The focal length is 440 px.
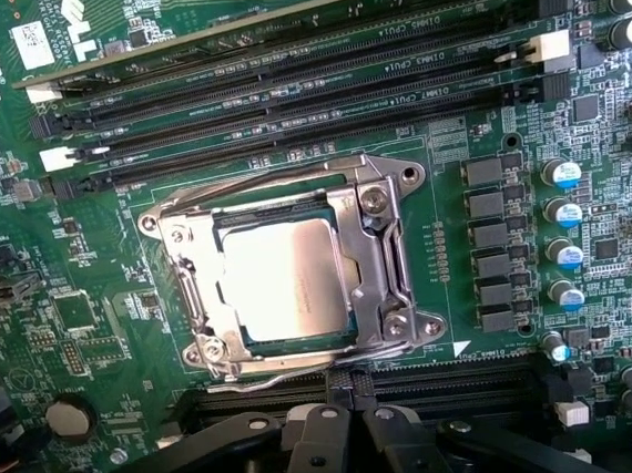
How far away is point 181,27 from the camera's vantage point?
0.14m

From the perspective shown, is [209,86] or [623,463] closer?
[209,86]

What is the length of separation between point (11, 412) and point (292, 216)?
0.585 feet

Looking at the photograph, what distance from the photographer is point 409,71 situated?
13.2 cm

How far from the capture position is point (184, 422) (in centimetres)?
16.6

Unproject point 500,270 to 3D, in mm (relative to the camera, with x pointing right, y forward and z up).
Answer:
(60, 142, -11)

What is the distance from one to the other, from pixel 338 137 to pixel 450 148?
0.04 m

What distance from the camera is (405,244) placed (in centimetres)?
14.7

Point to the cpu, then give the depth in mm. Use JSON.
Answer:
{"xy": [287, 279], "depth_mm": 149}

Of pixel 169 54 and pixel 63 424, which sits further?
pixel 63 424

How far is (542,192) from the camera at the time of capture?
139 mm

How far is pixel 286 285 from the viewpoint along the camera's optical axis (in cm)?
15.0

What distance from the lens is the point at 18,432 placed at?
19.4cm

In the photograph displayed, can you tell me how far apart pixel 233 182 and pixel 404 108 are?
2.38 inches

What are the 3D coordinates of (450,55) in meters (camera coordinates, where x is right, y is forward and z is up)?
(0.040, 0.129, 0.053)

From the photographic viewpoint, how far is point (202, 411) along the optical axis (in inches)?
6.93

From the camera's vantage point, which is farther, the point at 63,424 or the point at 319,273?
the point at 63,424

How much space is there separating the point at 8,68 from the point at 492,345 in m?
0.20
